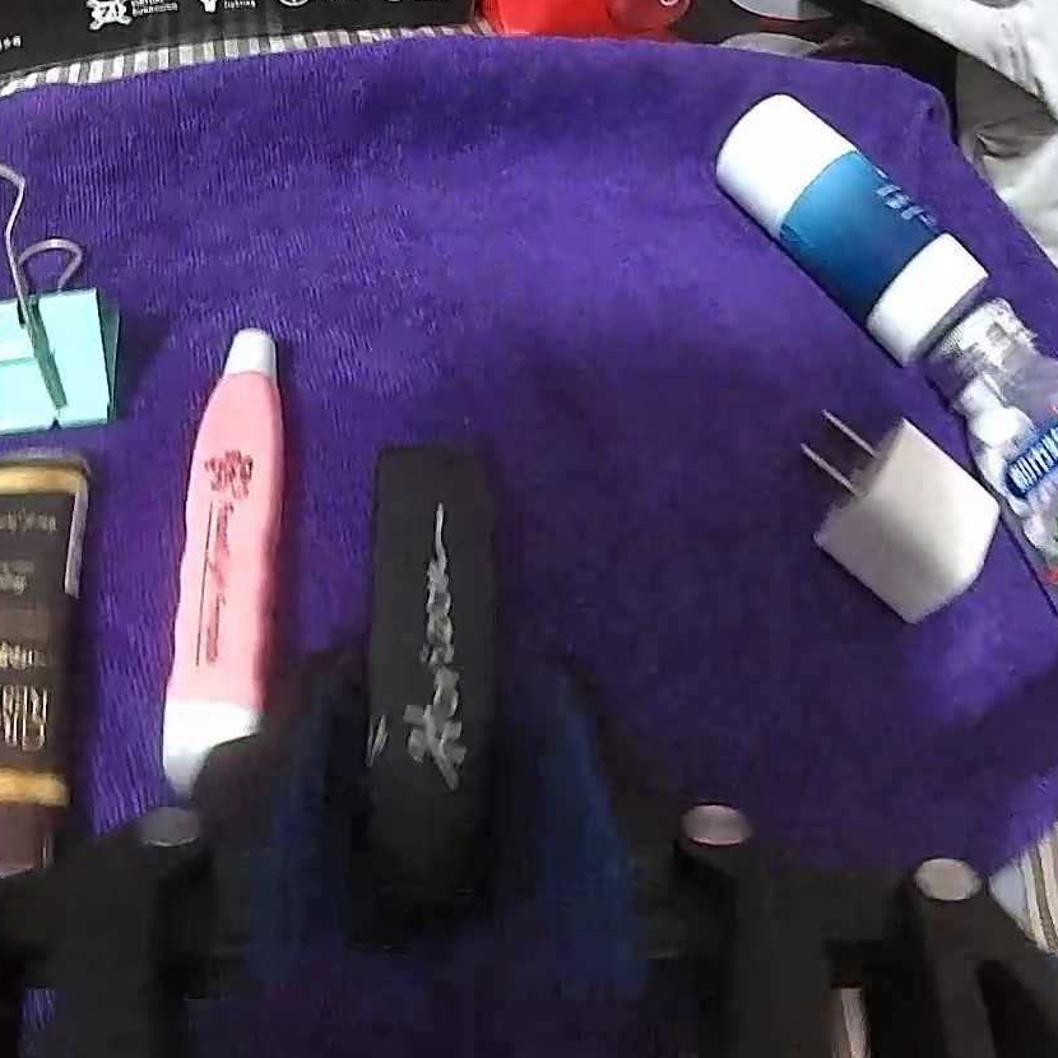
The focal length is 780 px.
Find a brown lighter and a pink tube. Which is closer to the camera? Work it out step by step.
Brown lighter: pixel (10, 695), depth ≈ 11.0 cm
Pink tube: pixel (237, 459), depth ≈ 13.4 cm
Comparison: 11.0 < 13.4
Closer to the camera: brown lighter
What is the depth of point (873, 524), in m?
0.135
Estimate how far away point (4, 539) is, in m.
0.123
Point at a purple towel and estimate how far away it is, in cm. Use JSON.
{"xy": [492, 246], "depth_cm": 18.3}
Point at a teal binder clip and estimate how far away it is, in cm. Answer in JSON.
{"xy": [32, 361], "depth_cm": 13.8}
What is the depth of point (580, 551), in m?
0.146
